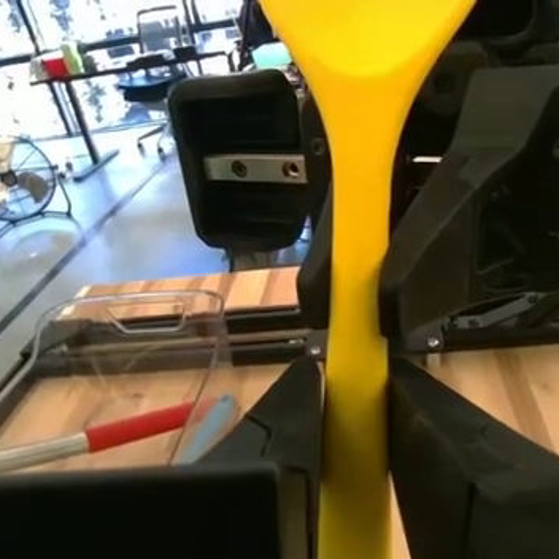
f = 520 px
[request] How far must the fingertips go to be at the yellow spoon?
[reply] Around 2.6 inches.
